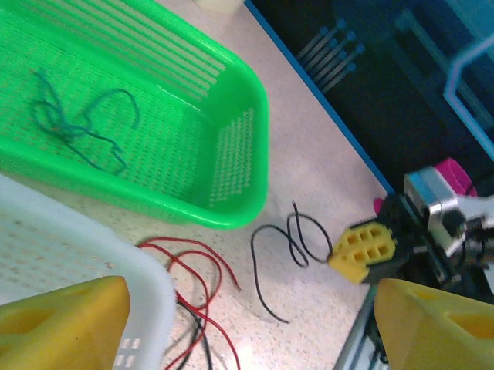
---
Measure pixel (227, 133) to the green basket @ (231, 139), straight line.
2.4 centimeters
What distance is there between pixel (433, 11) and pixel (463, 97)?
18.1 centimeters
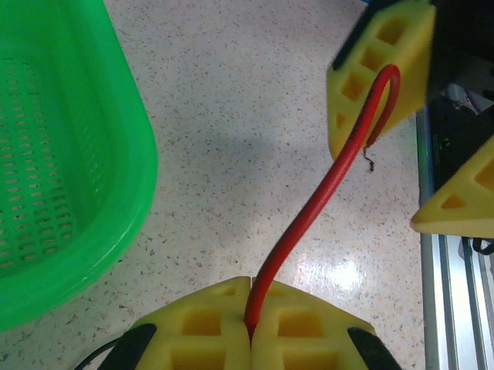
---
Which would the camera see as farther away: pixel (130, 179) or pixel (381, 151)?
Pixel (381, 151)
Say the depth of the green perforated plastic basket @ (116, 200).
12.4 centimeters
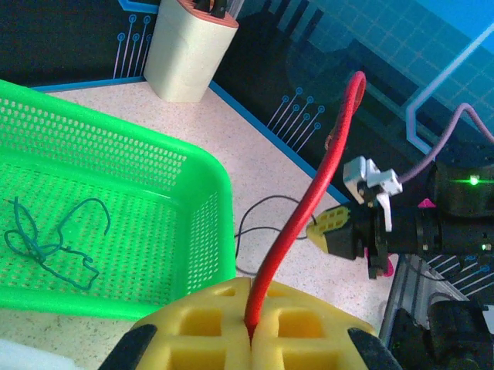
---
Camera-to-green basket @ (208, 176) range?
45.3 centimeters
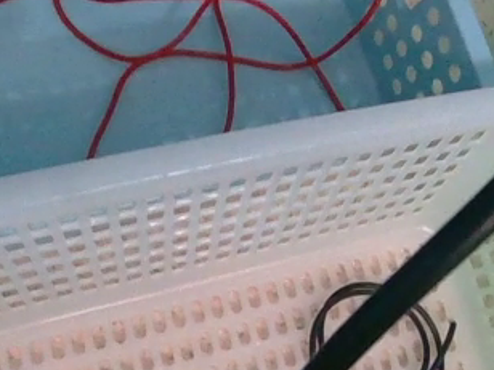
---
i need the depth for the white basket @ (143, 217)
23.3 centimeters
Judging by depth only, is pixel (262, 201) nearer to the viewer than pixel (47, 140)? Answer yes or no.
Yes
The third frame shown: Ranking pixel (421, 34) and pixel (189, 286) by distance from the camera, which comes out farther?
Pixel (421, 34)
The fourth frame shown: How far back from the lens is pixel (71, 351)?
28.5 centimeters
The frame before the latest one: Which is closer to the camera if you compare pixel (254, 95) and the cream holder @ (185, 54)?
The cream holder @ (185, 54)
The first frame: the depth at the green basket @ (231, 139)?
41.1 centimeters
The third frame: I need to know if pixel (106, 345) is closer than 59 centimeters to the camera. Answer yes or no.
Yes
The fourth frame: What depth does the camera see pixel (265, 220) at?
27.4 centimeters
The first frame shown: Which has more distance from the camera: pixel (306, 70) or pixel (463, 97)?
Pixel (306, 70)
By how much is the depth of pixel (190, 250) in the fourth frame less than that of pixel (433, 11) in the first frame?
30.8 centimeters
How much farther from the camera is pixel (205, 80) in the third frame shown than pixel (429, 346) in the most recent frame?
37.5 centimeters
